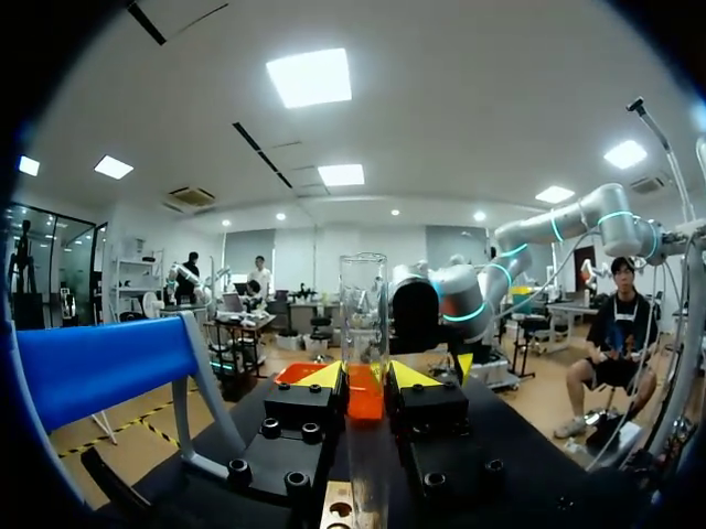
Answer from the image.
* **distance camera to the point at <205, 196>:** 3.19 metres
* **distance camera to the point at <231, 443>:** 0.21 metres
* **distance camera to the point at <475, 230>:** 5.40 metres
* **distance camera to the point at <299, 149>:** 2.36 metres
* **distance camera to the point at <459, 126>:** 1.89 metres
* **distance camera to the point at <221, 247>:** 5.51 metres
* **depth reading for the point at <318, 148>:** 2.38 metres
* **3D dist the point at <299, 149> to the point at <459, 126>:** 1.78 metres
